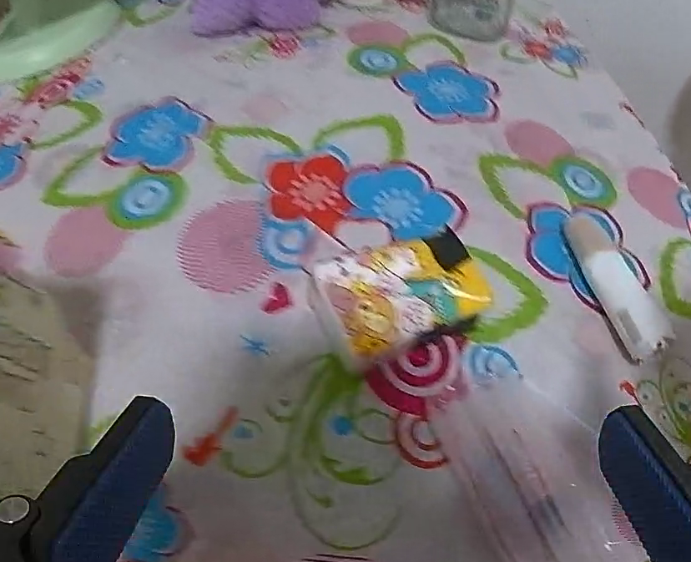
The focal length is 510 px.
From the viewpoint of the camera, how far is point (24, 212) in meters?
0.28

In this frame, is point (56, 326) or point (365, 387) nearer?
point (56, 326)

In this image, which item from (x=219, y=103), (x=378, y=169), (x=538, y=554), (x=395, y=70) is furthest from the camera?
(x=395, y=70)

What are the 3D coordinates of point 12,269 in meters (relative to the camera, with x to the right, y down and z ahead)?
(-0.114, -0.002, 0.148)

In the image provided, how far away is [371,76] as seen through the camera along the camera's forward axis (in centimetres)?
37.8

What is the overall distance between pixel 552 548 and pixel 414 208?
19.4cm

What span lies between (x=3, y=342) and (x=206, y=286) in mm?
120

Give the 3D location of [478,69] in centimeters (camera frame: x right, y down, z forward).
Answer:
(11.1, -17.8, 39.7)

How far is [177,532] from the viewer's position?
178 mm

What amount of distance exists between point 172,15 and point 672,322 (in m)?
0.51

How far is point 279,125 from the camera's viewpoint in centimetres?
33.4

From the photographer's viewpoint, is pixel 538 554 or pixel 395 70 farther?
pixel 395 70

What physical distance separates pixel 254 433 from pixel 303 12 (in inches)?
14.26

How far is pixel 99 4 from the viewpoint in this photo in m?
0.42

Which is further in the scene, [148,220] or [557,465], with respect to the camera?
[148,220]

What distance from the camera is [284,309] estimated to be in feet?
0.80

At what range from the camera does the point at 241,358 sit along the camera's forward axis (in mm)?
228

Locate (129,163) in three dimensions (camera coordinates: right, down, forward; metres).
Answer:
(-0.141, -0.074, 0.306)

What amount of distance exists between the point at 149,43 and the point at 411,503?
428 millimetres

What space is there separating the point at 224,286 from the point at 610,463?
197 mm

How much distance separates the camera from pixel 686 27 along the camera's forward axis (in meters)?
0.54

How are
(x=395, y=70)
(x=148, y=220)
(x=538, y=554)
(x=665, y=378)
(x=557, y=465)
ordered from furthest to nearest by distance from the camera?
1. (x=395, y=70)
2. (x=148, y=220)
3. (x=665, y=378)
4. (x=557, y=465)
5. (x=538, y=554)

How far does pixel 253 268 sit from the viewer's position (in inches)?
10.18
